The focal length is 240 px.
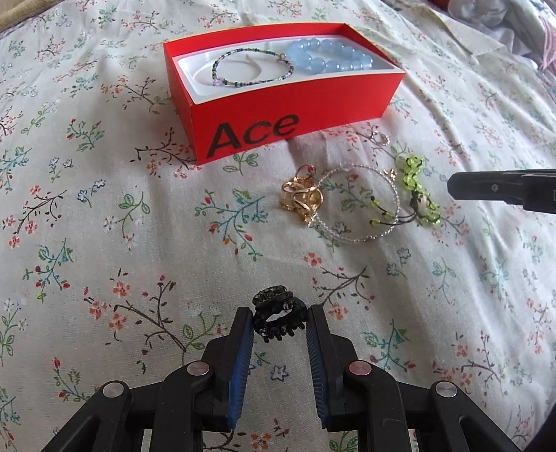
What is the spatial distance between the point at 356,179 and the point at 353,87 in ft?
0.234

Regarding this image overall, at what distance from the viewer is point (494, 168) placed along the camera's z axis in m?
0.251

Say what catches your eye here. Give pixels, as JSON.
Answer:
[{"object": "green bead bracelet", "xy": [415, 187]}, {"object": "thin dark beaded bracelet", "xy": [252, 67]}, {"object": "blue bead bracelet", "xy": [329, 55]}, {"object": "clear bead bracelet", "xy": [358, 202]}]

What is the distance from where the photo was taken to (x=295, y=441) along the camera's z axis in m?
0.118

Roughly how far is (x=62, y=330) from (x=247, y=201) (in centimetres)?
14.6

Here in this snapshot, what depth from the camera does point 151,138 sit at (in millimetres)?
197

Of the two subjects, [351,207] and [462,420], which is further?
[351,207]

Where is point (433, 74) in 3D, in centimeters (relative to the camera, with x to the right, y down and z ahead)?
(22.0, -22.0, 31.6)

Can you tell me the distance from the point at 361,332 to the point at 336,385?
0.092 m

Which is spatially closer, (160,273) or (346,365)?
(346,365)

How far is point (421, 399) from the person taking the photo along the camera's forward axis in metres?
0.062

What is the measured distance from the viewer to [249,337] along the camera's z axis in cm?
9.9

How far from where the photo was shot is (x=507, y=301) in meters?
0.169

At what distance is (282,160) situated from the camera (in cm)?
20.7

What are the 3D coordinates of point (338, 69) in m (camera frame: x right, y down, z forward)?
(0.046, -0.120, 0.187)

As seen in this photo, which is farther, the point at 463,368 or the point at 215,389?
the point at 463,368

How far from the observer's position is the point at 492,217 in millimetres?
208

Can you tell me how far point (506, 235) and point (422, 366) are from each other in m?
0.159
